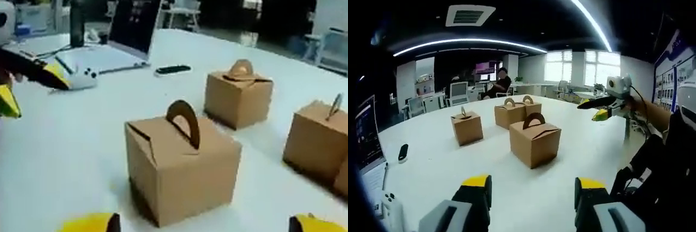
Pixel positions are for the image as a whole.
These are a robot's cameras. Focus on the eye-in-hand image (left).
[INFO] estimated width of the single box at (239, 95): 5 in
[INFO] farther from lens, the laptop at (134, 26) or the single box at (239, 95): the laptop
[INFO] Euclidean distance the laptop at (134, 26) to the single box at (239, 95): 23 in
